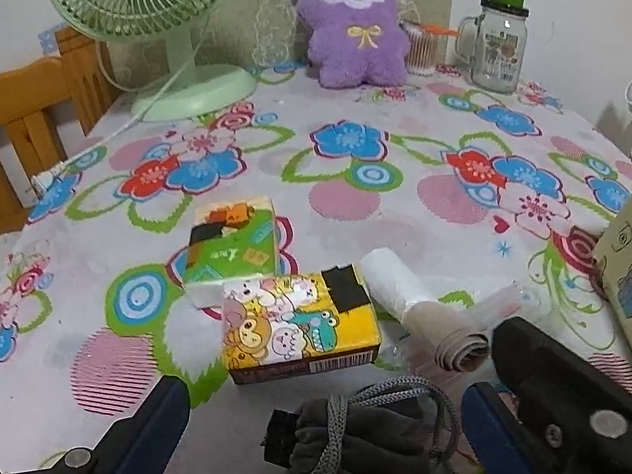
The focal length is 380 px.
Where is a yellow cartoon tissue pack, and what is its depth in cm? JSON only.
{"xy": [286, 326], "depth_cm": 17.6}
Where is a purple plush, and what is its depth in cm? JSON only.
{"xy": [347, 4], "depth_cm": 39.2}
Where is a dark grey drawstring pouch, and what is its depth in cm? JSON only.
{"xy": [368, 451], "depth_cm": 12.6}
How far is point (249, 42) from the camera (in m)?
0.502
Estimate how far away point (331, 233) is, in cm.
25.5
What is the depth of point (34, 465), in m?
0.140
